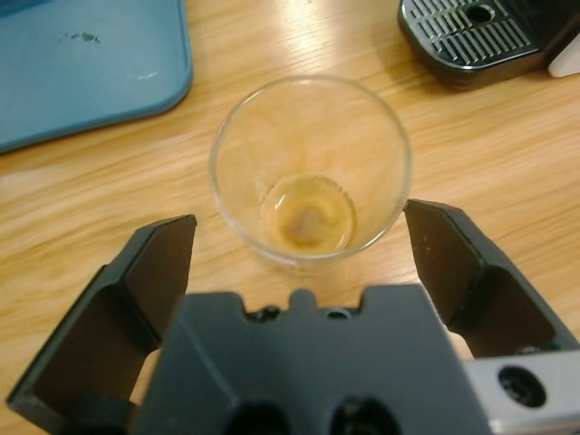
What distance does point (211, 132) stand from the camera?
193 millimetres

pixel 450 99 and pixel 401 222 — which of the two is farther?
pixel 450 99

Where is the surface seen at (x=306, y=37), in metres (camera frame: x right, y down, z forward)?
(0.009, -0.155, 0.211)

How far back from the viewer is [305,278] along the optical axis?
0.166 m

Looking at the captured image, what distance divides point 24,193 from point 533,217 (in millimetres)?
345

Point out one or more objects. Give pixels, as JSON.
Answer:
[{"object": "little coffee", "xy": [309, 217]}]

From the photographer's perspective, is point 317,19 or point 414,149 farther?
point 317,19

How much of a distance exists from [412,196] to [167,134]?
0.177 meters

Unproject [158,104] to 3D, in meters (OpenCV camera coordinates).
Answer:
(-0.097, -0.091, 0.188)

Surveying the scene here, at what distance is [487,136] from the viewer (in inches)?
7.34

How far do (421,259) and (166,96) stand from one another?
197 millimetres

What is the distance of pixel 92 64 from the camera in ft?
0.677

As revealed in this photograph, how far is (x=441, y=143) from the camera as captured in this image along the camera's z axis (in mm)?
186

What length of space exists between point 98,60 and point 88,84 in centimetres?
2.4

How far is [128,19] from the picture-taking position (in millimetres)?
217

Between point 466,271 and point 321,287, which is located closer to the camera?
point 466,271

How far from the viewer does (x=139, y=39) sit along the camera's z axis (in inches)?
8.32

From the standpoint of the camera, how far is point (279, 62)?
8.12 inches
